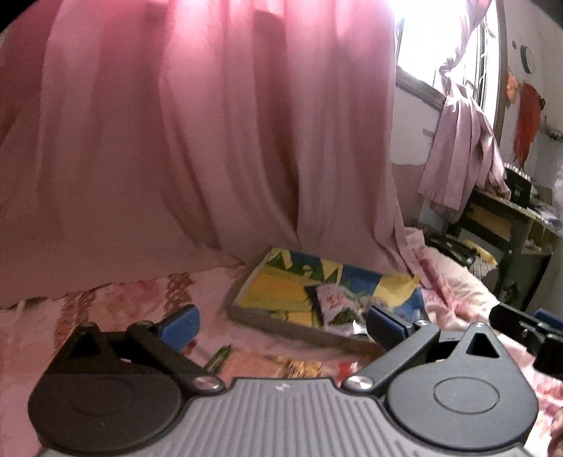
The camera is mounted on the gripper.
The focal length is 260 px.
In this image, which is closer: the bed near (116, 302) or the point at (367, 94)?
Answer: The bed near (116, 302).
In this image, which is closer: the point at (480, 288) or the shallow tray near (281, 322)?
Answer: The shallow tray near (281, 322).
In this image, which is closer: the snack packet near (335, 304) or the point at (181, 212)?
Answer: The snack packet near (335, 304).
In this image, which is closer: the point at (445, 231) or the point at (463, 249)?
Answer: The point at (463, 249).
In this image, which is closer: the point at (172, 393) or the point at (142, 148)?
Answer: The point at (172, 393).
I'd like to know the distance between the point at (367, 94) and the shallow tray near (281, 322).
Answer: 0.554 meters.
